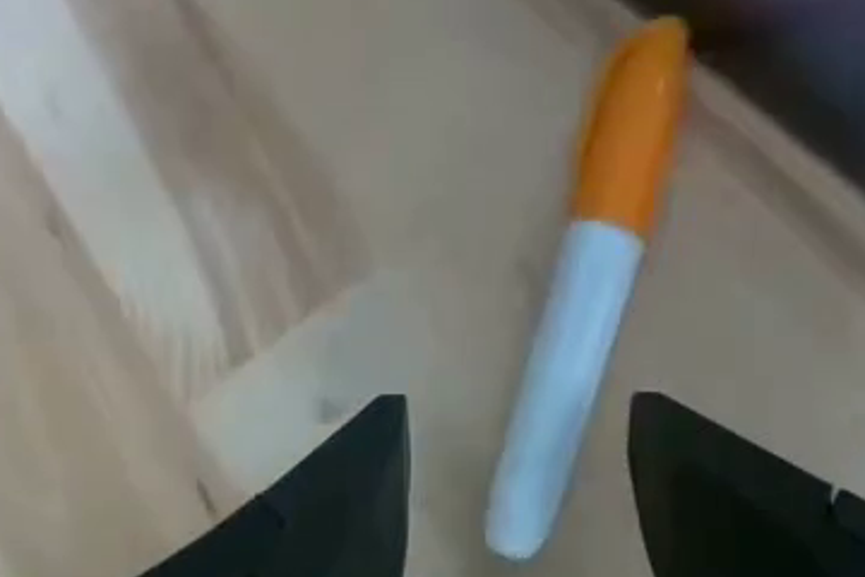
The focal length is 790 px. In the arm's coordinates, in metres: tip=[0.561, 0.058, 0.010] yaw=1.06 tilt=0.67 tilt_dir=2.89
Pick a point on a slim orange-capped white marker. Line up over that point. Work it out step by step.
Slim orange-capped white marker: pixel (580, 332)
Going straight down, the gripper lands at: (540, 444)
Offset right in the image ≈ 0.006 m
Offset up in the image ≈ 0.016 m
Image right, in the arm's axes = (cos(yaw), sin(yaw)) = (cos(1.06), sin(1.06)) = (0.489, 0.872)
Image up, in the arm's axes = (-sin(yaw), cos(yaw)) = (-0.872, 0.489)
Move = offset right × image right + offset up × image up = 0.006 × (0.489, 0.872) + 0.016 × (-0.872, 0.489) = (-0.011, 0.013) m
New position = tip + move = (0.561, 0.058) + (-0.011, 0.013) = (0.550, 0.071) m
Length of the move = √((-0.011)² + 0.013²) = 0.017 m
Lined up to begin with (within 0.02 m)? 0.017 < 0.02, so yes
